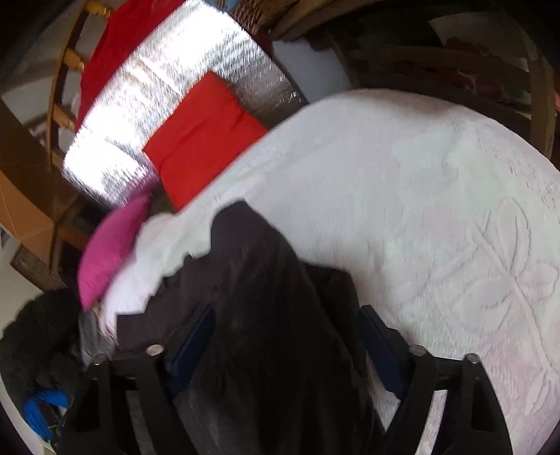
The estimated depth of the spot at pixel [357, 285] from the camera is 6.6in.
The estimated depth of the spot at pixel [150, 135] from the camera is 26.0in.
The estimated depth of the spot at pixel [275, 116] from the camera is 28.4in.
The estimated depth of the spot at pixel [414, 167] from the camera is 7.4in.
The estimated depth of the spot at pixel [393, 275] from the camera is 6.1in.
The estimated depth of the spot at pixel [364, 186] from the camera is 8.6in.
